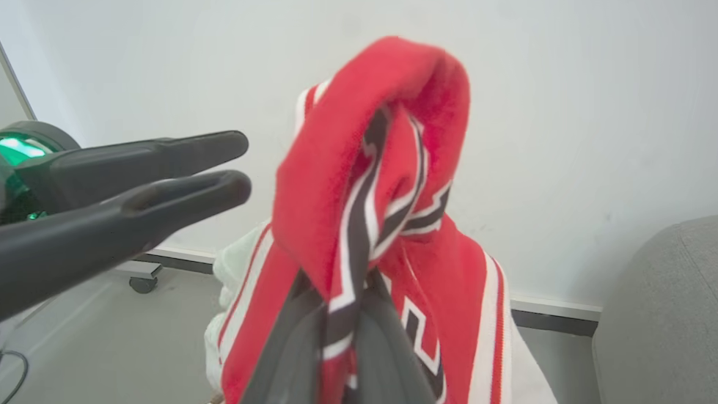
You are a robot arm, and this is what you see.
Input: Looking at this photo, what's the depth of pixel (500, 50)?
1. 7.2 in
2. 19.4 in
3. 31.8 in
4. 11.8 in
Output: 2
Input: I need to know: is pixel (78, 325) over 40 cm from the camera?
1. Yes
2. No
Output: 1
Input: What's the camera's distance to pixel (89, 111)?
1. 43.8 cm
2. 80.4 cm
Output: 2
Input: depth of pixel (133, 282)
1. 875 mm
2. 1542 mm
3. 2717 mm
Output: 1
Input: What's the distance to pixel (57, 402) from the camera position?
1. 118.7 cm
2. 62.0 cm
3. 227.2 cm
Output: 2
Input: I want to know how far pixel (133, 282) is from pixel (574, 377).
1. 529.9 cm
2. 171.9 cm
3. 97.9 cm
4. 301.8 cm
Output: 3
